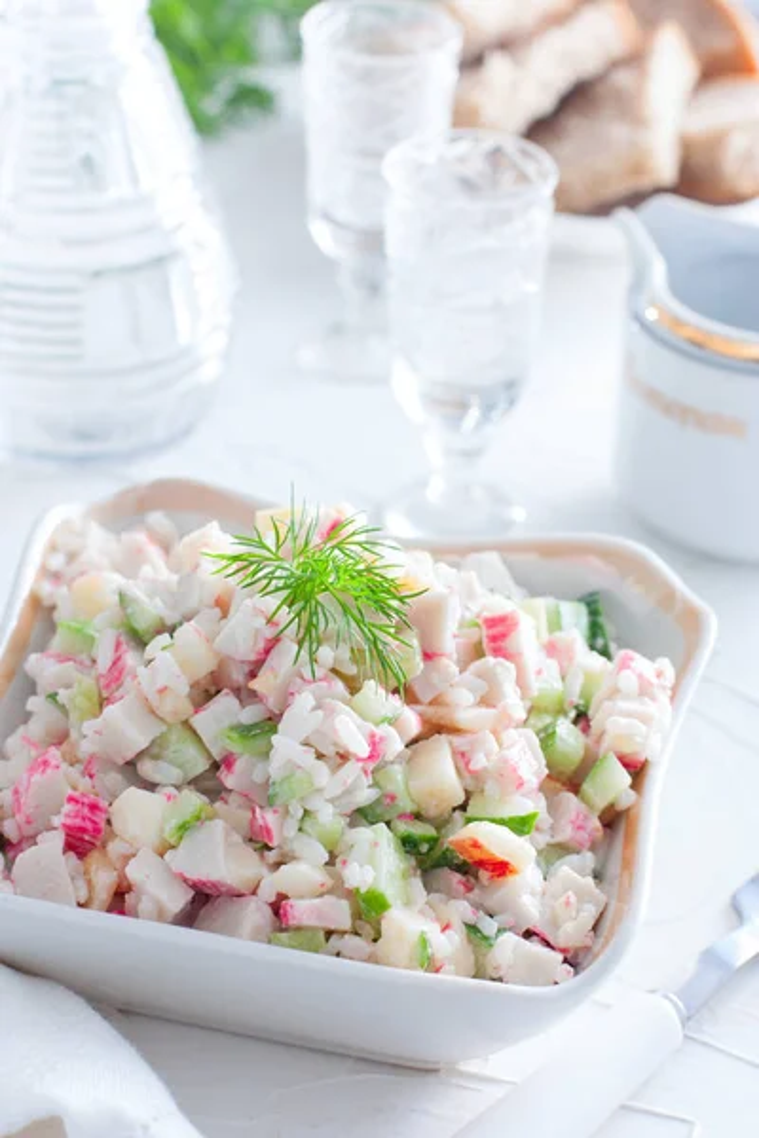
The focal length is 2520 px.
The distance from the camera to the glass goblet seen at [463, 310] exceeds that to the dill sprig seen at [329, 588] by 0.12 m.
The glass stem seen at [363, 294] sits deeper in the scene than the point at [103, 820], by 0.23 m.
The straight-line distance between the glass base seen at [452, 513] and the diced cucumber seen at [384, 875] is 0.19 m.
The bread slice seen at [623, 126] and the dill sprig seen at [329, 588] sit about 0.29 m from each other.
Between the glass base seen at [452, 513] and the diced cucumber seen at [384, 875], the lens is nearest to the diced cucumber.
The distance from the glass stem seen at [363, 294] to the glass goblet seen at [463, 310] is 0.11 m.
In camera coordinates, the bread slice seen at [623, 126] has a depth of 0.76 m.
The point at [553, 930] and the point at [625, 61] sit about 0.37 m from each other.
